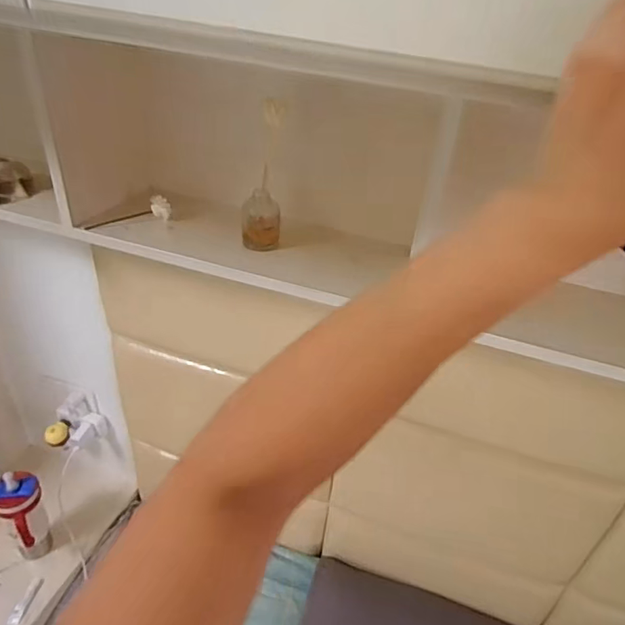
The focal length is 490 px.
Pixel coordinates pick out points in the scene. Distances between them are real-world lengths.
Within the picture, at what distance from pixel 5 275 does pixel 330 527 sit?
1.084 m

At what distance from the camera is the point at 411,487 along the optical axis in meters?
1.323

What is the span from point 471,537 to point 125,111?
49.91 inches

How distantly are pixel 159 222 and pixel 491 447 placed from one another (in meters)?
0.989

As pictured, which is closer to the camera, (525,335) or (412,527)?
(525,335)

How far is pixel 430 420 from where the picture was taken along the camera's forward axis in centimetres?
131.2

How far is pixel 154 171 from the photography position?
90.4 centimetres

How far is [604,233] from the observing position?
0.210 meters

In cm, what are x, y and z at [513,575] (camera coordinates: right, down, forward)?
(52.6, 68.4, 122.9)

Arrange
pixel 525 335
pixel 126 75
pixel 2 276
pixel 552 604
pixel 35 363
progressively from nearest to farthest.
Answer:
pixel 126 75 < pixel 525 335 < pixel 552 604 < pixel 2 276 < pixel 35 363

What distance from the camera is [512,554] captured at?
1231mm

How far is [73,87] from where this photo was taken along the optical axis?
729 mm

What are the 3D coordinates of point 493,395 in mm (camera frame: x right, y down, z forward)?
(481, 217, 1255)

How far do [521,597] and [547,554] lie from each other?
140mm

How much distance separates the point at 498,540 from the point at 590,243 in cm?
126.6

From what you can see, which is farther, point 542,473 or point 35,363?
point 35,363

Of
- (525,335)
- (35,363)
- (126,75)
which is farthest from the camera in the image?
(35,363)

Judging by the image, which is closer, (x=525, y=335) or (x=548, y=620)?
(x=525, y=335)

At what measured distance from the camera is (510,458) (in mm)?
1247

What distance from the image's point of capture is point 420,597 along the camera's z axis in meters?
1.274

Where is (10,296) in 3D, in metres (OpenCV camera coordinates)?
(-0.795, -0.040, 1.338)

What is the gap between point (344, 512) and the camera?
4.333ft

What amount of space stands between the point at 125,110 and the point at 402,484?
110.3 cm
